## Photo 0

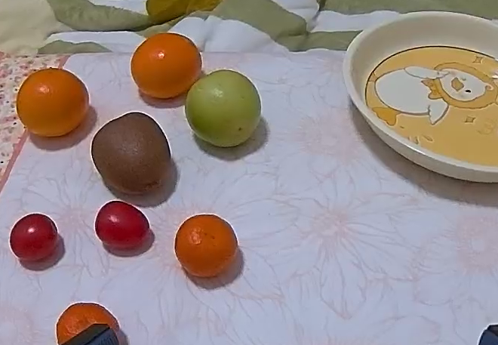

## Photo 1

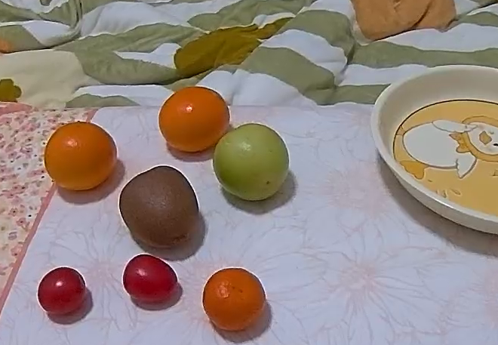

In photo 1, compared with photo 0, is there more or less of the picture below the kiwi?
less
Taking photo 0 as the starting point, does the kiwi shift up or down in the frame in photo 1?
down
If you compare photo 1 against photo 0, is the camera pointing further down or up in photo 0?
down
